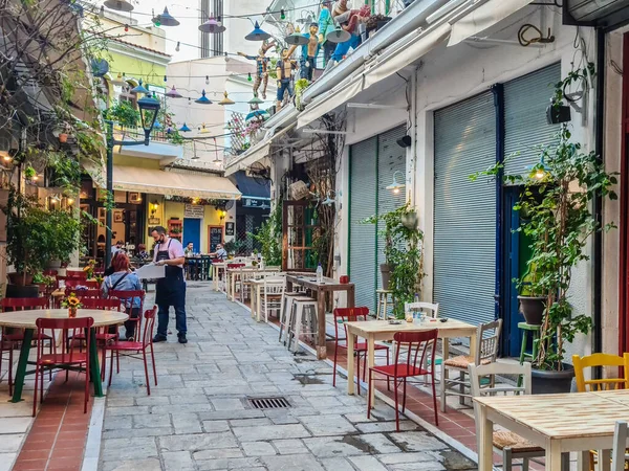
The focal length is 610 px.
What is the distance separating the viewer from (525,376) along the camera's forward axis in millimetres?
3803

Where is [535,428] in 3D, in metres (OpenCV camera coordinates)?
(1.01, 0.89, 2.78)

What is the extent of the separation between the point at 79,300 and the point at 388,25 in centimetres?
576

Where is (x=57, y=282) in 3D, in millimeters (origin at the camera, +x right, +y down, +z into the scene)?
(-4229, 767, 9969)

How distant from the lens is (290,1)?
56.1 ft

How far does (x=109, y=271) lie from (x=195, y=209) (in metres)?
16.2

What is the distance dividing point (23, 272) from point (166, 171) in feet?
46.5

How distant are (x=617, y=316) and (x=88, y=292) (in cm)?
609

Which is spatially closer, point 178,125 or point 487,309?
point 487,309

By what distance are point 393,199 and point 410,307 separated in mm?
3742

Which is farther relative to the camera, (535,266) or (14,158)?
(14,158)

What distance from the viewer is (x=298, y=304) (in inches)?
338

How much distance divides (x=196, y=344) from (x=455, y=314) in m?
3.77

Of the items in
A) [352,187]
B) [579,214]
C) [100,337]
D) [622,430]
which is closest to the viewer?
[622,430]

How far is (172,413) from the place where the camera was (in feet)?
18.0

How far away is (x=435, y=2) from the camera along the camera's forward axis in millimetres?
7590

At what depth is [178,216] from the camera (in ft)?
79.7

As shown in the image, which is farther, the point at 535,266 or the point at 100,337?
the point at 100,337

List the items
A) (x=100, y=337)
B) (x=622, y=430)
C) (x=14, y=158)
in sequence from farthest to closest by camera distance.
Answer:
1. (x=14, y=158)
2. (x=100, y=337)
3. (x=622, y=430)

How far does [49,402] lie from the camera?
5.79m

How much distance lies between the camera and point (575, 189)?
19.0ft

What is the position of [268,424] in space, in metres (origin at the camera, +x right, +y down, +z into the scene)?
(-0.39, 1.63, 5.24)

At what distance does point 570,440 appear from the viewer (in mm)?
2688
